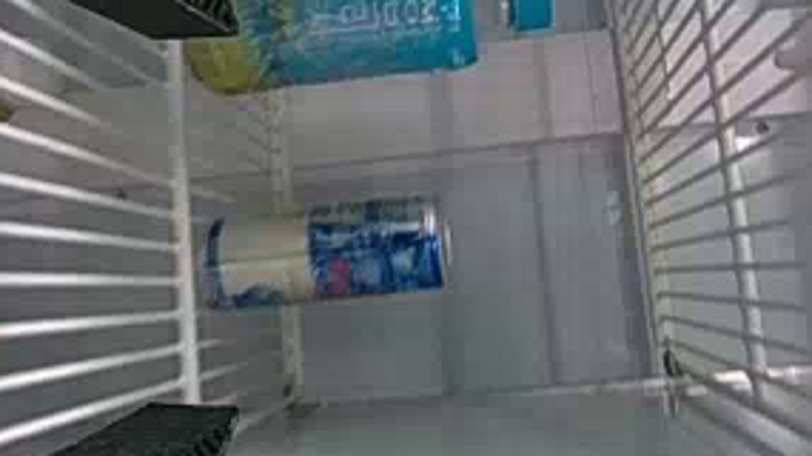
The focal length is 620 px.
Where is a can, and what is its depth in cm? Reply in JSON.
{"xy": [349, 249], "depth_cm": 31.8}
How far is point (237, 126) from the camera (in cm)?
44.7
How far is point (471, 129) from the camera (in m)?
0.493
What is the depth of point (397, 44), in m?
0.337
